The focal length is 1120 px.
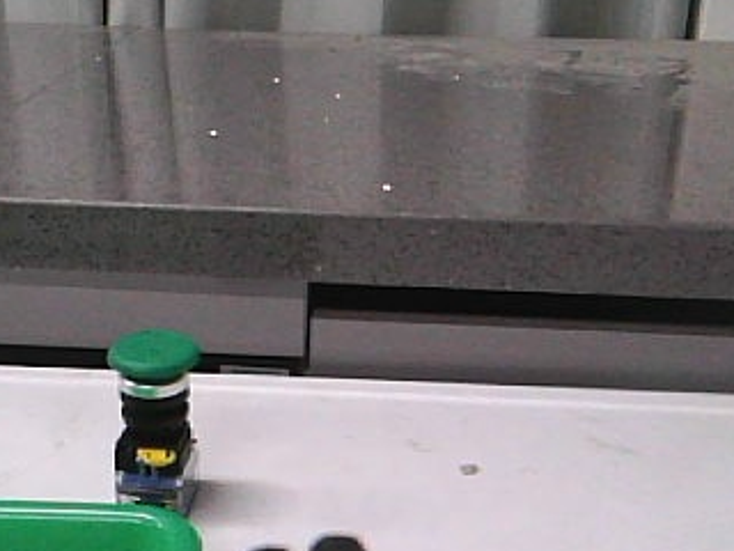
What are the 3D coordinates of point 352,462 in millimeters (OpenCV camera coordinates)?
(-7, 89, 531)

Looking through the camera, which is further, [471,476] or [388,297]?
[388,297]

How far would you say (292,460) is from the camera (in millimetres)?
531

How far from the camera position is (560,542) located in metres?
0.47

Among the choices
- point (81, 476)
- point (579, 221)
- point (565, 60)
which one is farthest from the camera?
point (565, 60)

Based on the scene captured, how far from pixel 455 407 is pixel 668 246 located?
135 mm

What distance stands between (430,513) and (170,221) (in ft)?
0.68

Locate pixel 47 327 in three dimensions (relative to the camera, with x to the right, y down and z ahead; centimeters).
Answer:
(-17.7, 2.8, 61.2)

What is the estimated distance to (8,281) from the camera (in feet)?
1.97

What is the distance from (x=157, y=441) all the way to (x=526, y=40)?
0.78 m

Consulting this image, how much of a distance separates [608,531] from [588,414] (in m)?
0.11

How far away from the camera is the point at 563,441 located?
1.823 ft

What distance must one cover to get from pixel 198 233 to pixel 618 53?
59.7 cm

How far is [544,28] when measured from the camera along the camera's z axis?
3.788 ft

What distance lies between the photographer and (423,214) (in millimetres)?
584

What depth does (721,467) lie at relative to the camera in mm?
539

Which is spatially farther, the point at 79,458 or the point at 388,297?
the point at 388,297

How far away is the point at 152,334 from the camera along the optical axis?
47.9cm

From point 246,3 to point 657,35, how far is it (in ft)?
1.37

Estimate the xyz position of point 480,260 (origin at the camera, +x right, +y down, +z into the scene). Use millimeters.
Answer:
(58, -8, 584)

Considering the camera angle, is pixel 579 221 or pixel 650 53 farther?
pixel 650 53

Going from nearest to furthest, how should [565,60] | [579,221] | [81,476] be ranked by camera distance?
[81,476] < [579,221] < [565,60]

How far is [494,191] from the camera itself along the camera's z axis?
0.62 m
